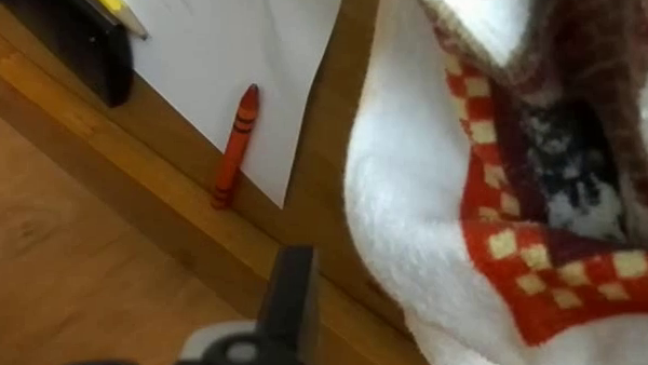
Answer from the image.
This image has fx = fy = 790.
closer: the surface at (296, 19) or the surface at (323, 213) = The surface at (296, 19)
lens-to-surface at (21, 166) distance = 453 mm
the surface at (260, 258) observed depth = 357 mm
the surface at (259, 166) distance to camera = 348 mm
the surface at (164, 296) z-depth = 391 mm
